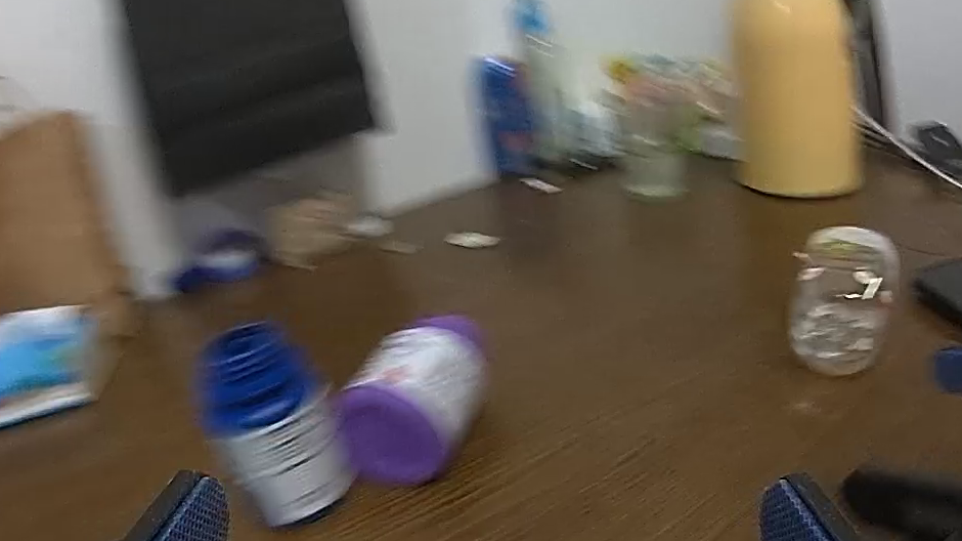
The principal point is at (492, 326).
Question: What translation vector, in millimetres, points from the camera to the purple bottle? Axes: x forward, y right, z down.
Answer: [301, -41, 54]

